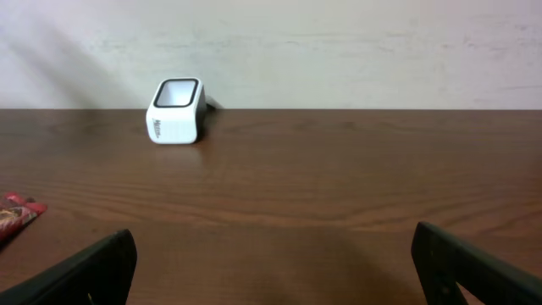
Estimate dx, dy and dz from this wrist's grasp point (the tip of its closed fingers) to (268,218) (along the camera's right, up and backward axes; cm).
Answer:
(0.1, -4.5, -23.5)

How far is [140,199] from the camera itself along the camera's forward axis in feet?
1.207

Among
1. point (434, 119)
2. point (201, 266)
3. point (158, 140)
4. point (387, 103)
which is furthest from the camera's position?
point (387, 103)

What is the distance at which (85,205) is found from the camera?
0.362m

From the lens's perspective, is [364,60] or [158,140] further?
[364,60]

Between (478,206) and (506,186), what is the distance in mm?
67

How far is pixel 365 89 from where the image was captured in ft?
1.865

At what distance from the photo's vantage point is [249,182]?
390mm

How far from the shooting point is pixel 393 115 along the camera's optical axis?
21.88 inches

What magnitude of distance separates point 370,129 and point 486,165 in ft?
0.597

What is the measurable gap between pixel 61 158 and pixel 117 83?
8.68 inches

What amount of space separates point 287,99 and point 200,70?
7.69 inches

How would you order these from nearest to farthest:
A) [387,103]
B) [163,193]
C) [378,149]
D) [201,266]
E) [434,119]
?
[201,266] < [163,193] < [378,149] < [434,119] < [387,103]

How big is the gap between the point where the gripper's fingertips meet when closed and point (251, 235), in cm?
22.2

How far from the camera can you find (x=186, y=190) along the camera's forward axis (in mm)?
381

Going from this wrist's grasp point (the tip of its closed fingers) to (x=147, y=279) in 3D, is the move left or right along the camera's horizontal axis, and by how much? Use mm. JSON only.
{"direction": "left", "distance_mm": 118}

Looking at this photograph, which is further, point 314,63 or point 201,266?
point 314,63

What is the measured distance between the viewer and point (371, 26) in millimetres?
507

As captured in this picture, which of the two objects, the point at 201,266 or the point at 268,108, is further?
the point at 268,108

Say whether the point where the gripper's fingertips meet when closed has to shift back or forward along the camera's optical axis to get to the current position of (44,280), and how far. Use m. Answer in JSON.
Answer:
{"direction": "back", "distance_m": 0.034}

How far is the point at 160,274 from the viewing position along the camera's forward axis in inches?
10.67

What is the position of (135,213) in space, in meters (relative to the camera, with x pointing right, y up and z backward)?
(-0.169, -0.078, -0.346)

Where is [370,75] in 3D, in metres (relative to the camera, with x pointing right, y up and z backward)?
(0.206, 0.152, -0.553)

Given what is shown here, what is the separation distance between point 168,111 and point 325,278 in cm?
35.5

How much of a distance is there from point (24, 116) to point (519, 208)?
3.062 feet

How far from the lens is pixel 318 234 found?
305 millimetres

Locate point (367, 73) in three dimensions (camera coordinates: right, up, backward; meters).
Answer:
(0.200, 0.157, -0.551)
